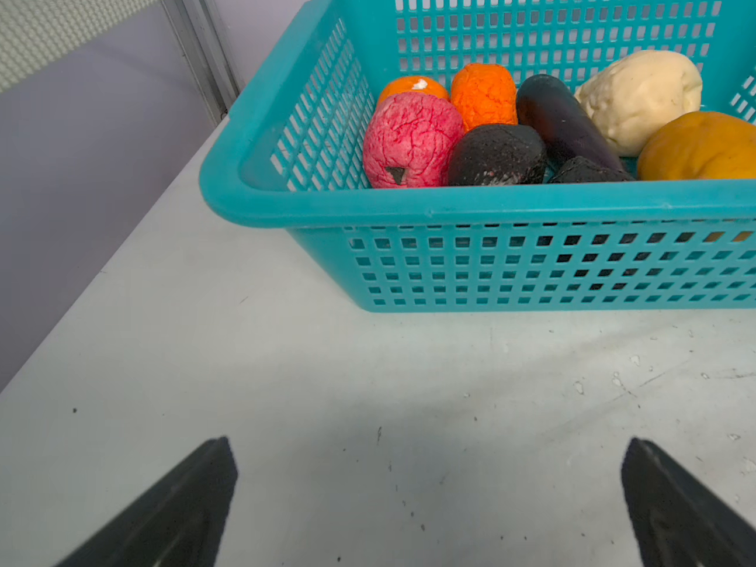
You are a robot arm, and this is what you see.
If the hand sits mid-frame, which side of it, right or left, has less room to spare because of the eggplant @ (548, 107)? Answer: right
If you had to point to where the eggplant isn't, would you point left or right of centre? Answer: left
